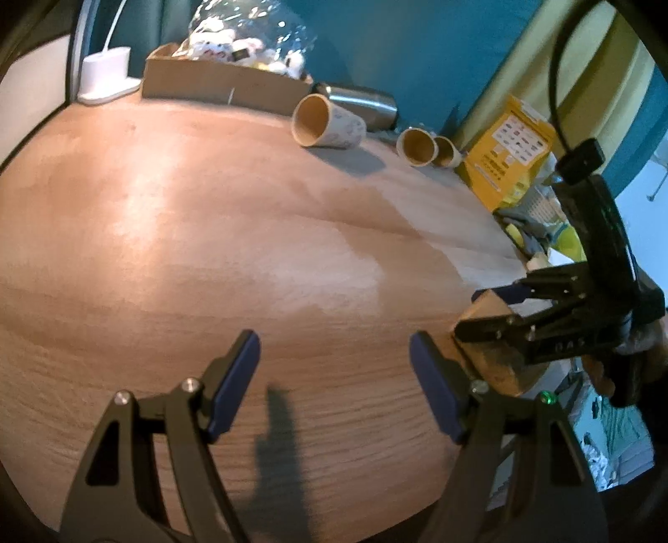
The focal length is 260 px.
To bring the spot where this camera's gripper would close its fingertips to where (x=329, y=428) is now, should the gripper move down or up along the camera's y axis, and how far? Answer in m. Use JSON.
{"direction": "down", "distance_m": 0.053}

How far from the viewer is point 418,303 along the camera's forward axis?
0.215 metres

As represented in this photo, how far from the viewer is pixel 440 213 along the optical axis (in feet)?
1.150

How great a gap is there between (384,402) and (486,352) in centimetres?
9.2

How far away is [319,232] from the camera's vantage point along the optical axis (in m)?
0.212

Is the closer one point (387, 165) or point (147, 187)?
point (147, 187)

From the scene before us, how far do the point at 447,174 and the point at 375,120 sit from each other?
0.213 metres

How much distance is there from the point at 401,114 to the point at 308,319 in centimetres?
53.0

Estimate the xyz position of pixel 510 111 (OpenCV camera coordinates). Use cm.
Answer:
(40.3, -36.6, 39.3)

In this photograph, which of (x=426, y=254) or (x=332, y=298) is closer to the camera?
(x=332, y=298)

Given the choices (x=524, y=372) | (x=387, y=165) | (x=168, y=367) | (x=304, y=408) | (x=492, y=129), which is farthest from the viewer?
(x=492, y=129)

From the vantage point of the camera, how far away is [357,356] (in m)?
0.161

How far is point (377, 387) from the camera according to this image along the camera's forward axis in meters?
0.153

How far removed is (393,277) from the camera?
220 mm

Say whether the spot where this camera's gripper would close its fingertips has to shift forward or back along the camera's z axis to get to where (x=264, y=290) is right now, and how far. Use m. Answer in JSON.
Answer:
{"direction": "forward", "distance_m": 0.029}

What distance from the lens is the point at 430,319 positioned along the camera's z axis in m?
0.211

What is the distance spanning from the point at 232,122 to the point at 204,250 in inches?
8.22

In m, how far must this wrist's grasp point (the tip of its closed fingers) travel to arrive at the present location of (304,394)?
0.037

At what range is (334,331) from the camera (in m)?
0.164

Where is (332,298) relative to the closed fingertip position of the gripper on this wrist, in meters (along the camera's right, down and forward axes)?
(-0.001, -0.016, 0.049)

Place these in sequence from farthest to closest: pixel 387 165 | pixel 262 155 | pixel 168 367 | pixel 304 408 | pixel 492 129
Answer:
pixel 492 129, pixel 387 165, pixel 262 155, pixel 304 408, pixel 168 367

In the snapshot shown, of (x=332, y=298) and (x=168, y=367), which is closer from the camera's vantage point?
(x=168, y=367)

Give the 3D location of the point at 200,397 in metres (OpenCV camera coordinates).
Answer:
(-0.044, 0.041, 0.068)

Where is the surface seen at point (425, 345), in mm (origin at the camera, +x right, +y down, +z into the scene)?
(38, 31, 99)

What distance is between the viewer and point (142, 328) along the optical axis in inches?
4.31

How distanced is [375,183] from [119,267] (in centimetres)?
29.1
